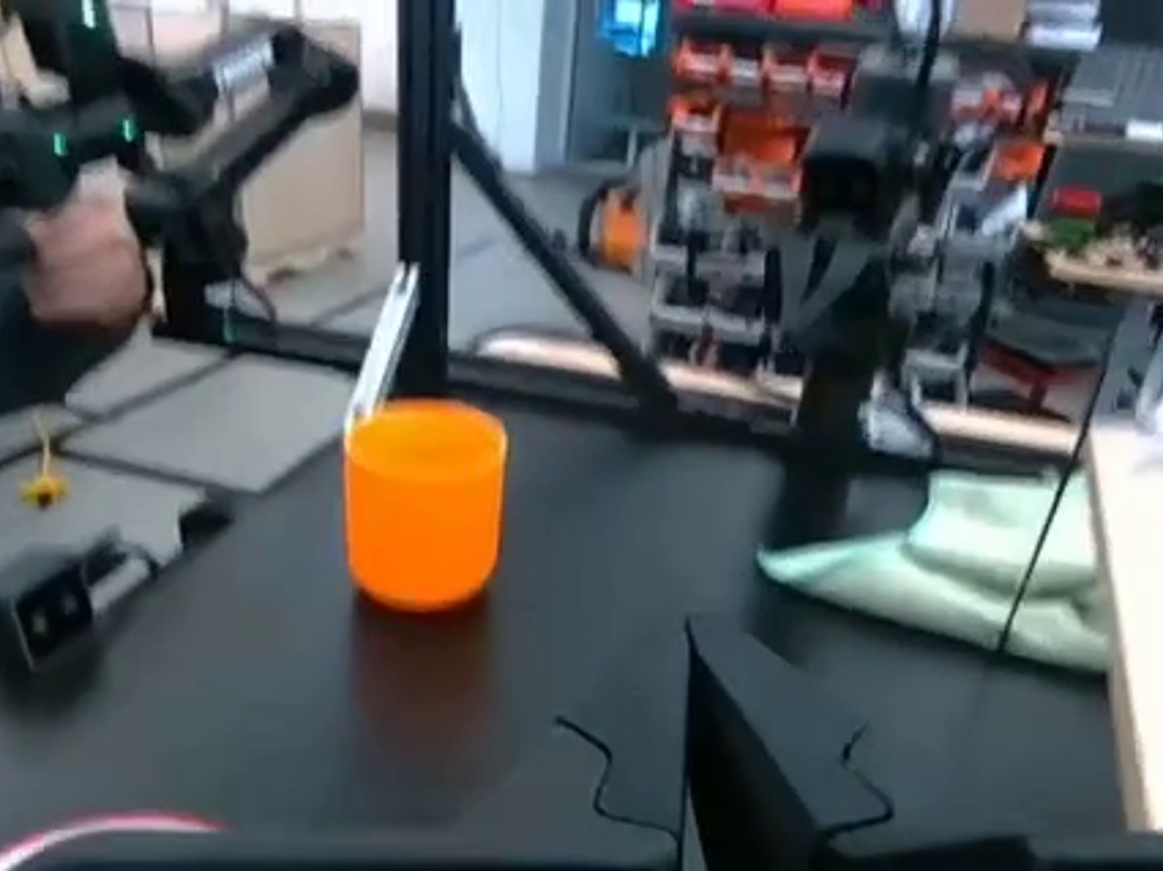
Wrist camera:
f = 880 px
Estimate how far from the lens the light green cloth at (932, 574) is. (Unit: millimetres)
538 millimetres

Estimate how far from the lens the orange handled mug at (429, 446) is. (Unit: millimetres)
513 millimetres

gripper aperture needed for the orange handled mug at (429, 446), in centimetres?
8.0 centimetres

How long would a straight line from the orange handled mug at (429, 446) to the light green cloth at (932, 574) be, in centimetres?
31.2 centimetres

